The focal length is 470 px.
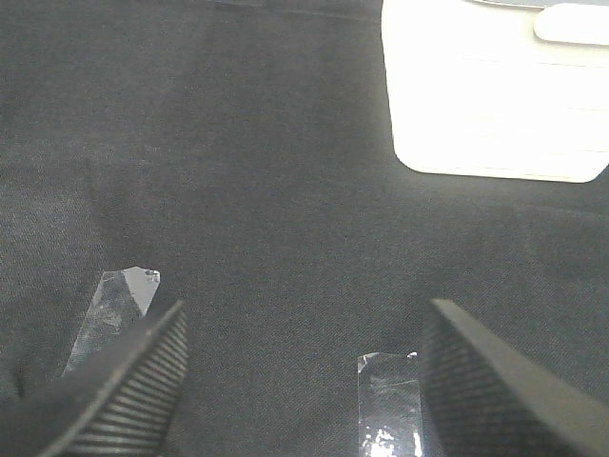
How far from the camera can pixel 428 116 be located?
428 mm

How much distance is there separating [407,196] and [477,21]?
17.2 cm

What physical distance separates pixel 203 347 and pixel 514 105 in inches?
12.70

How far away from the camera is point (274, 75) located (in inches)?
22.88

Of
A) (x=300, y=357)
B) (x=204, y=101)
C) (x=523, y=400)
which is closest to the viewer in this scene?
(x=523, y=400)

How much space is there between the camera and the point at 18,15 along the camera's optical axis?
639mm

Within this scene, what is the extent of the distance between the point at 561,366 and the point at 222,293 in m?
0.268

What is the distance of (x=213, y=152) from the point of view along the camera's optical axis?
49.4 centimetres

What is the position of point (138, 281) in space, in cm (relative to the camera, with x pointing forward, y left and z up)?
(39.5, 13.7, -5.7)

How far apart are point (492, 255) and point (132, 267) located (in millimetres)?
313

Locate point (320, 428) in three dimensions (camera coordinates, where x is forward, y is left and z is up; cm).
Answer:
(32.9, -1.1, -14.9)

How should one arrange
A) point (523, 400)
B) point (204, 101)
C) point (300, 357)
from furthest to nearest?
point (204, 101), point (300, 357), point (523, 400)

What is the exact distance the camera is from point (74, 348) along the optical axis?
35.8cm

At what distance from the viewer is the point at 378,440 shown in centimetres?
32.5

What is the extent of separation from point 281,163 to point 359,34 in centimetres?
26.5

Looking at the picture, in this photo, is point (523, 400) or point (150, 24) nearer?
point (523, 400)

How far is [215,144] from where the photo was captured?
19.76 inches

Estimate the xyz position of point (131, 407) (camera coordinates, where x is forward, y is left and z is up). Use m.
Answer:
(0.089, 0.032, -0.036)

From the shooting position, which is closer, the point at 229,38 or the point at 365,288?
the point at 365,288

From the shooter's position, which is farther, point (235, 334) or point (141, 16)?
point (141, 16)

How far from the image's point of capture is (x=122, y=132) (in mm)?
507

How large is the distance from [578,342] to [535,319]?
1.33 inches

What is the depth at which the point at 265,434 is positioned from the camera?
325mm
